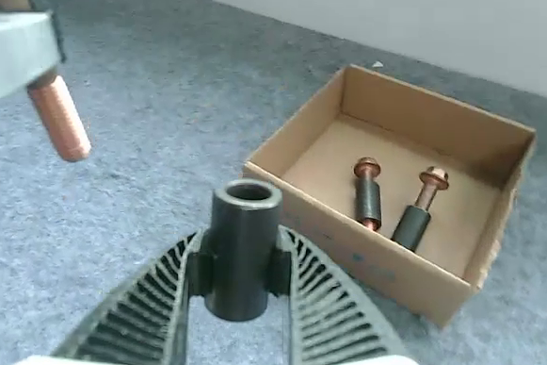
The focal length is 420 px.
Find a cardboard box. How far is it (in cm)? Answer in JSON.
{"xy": [367, 113], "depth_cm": 37.9}
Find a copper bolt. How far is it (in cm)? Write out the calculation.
Position in the image: (434, 179)
Opposite edges: (429, 206), (436, 167)
Apparent size = sqrt((436 - 429)**2 + (206 - 167)**2) = 40 px
True size ~ 2.7 cm
Depth = focal length * true size / apparent size = 420 * 2.7 / 40 = 28.4 cm
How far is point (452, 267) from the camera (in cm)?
28.3
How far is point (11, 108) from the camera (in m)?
0.41
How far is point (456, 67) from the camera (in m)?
0.45
